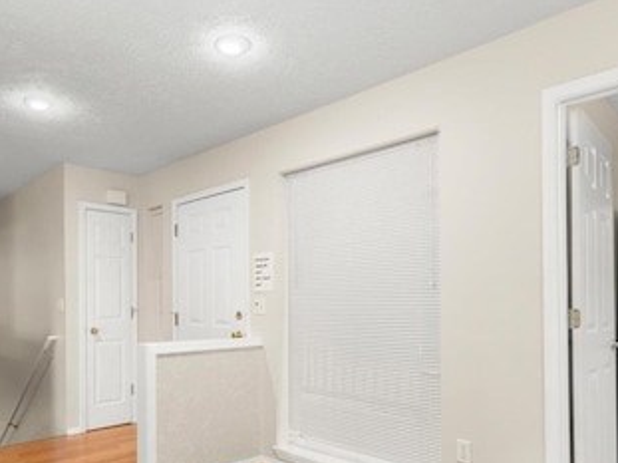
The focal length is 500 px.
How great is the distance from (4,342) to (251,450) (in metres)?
3.69

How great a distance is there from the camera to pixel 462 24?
8.28 feet

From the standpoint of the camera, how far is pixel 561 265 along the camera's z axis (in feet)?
7.80

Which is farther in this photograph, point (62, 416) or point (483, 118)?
point (62, 416)

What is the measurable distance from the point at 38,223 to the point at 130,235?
38.2 inches

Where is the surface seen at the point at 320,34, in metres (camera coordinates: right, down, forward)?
(0.03, -0.91, 2.53)

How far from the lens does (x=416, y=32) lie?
8.41ft

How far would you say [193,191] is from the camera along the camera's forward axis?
4249 millimetres

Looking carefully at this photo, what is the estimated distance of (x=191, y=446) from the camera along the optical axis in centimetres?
301

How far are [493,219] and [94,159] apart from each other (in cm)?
336

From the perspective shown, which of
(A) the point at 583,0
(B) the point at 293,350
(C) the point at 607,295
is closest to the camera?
(A) the point at 583,0

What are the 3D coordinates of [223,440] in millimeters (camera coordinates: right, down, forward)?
(-600, 1446, 3208)

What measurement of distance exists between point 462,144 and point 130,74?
1.83 metres

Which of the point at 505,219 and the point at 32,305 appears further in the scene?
the point at 32,305

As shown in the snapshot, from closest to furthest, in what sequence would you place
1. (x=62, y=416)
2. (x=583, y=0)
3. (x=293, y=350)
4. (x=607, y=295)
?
(x=583, y=0) → (x=607, y=295) → (x=293, y=350) → (x=62, y=416)

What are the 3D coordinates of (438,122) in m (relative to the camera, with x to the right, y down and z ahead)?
(0.66, -0.55, 2.84)

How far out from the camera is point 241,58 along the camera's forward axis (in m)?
2.71

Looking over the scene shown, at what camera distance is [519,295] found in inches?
96.4

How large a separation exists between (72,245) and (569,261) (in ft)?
12.7

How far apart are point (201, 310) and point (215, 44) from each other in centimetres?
227

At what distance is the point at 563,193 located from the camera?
7.94 ft

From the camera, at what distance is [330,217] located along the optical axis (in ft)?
10.9
